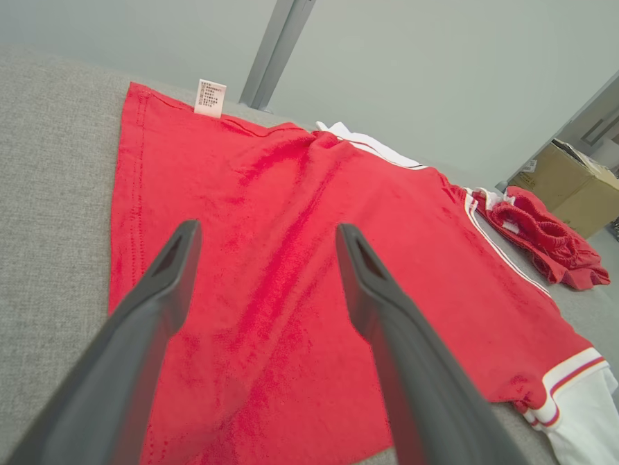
Input: For this image, determine the depth of pixel (514, 154). Reply in plain English.
Output: Around 41.6 inches.
Input: Pixel (512, 239) farther than pixel (547, 354) by? Reply in plain English.
Output: Looks like 5.7 inches.
Input: depth from camera for pixel (61, 34)
Reply in plain English.
Output: Approximately 17.5 inches.
